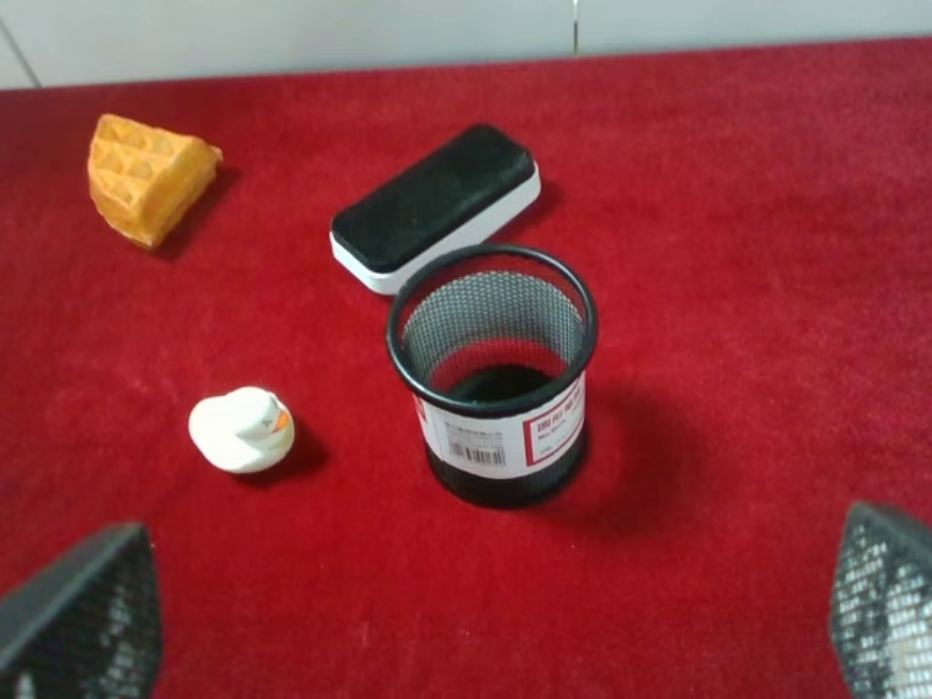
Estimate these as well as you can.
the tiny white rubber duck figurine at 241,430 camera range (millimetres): 424
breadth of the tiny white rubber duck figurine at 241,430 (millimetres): 49
